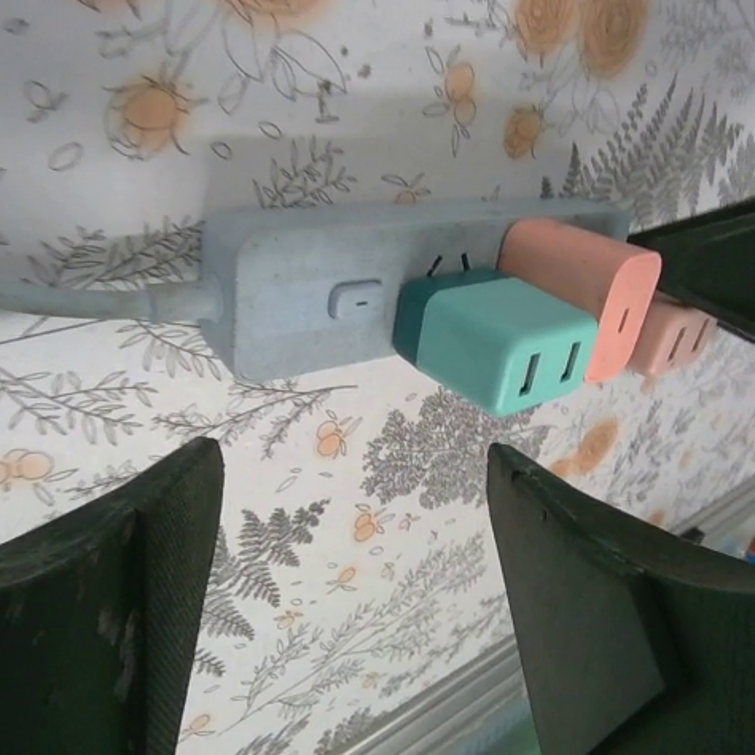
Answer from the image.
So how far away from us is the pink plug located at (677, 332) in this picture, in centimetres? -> 20.4 centimetres
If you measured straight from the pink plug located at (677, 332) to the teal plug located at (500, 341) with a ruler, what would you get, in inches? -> 3.2 inches
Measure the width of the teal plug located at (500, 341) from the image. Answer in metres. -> 0.059 metres
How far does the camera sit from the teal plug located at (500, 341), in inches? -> 6.3 inches
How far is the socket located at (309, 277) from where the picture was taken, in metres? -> 0.165 metres
